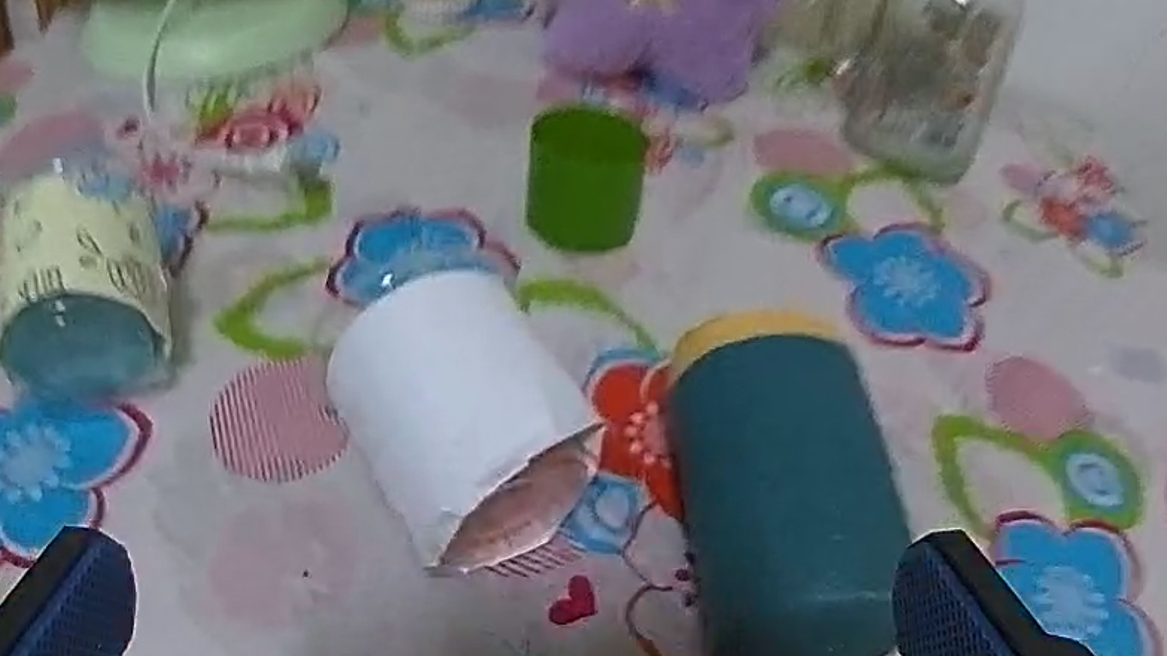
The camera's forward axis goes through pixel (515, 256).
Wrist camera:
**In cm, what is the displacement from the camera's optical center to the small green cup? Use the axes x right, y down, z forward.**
(3.4, -5.2, 39.5)

